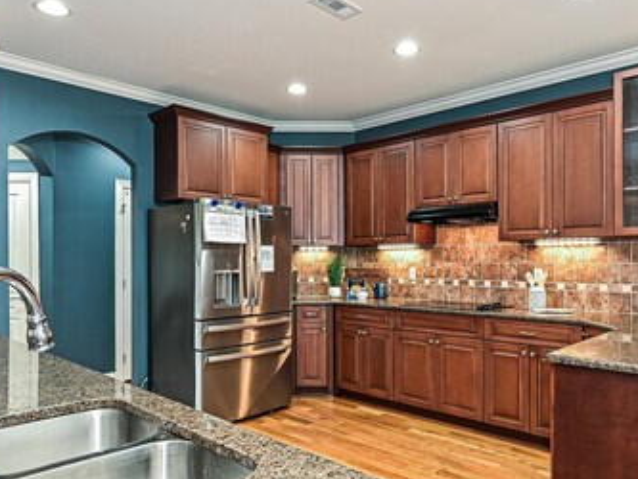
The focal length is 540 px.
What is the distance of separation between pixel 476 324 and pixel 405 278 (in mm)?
1347

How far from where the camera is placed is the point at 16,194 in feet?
20.3

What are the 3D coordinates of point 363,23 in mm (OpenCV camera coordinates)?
(276, -1302, 3330)

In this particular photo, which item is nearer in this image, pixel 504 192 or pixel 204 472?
pixel 204 472

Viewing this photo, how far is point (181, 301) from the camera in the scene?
4321 millimetres

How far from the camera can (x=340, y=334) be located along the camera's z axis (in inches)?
195

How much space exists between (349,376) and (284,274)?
109cm

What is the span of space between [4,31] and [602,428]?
3946 mm

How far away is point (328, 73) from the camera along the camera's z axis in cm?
422

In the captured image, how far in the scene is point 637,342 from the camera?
8.11ft

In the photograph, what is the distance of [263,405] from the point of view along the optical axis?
449cm

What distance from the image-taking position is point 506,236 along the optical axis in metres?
4.09

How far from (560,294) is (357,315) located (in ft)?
5.61

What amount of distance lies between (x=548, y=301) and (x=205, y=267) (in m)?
2.68

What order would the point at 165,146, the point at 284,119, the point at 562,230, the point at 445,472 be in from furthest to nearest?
the point at 284,119
the point at 165,146
the point at 562,230
the point at 445,472

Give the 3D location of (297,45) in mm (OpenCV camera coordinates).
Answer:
(-130, -1287, 3669)

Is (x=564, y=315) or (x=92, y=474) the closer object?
(x=92, y=474)

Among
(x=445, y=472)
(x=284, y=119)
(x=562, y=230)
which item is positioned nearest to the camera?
(x=445, y=472)

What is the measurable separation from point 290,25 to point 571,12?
1656mm

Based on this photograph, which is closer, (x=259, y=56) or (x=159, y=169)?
(x=259, y=56)

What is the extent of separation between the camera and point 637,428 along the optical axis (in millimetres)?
1899

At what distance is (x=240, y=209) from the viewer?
4.46m

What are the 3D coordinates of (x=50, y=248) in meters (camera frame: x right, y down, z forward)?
(-2.81, 0.10, 5.87)
